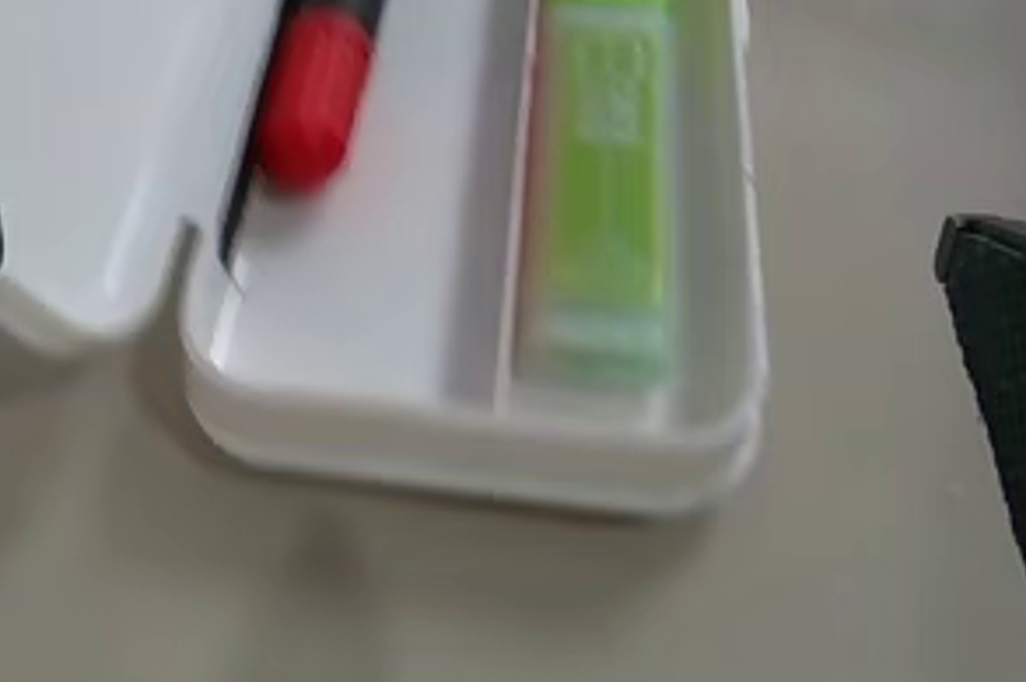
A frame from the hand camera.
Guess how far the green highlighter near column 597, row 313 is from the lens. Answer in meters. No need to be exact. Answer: ~0.21 m
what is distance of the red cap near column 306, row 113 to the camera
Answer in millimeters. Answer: ~235 mm
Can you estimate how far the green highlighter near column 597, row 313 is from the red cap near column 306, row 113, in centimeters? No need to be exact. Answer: ~6 cm
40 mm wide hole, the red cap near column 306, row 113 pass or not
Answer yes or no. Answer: Yes
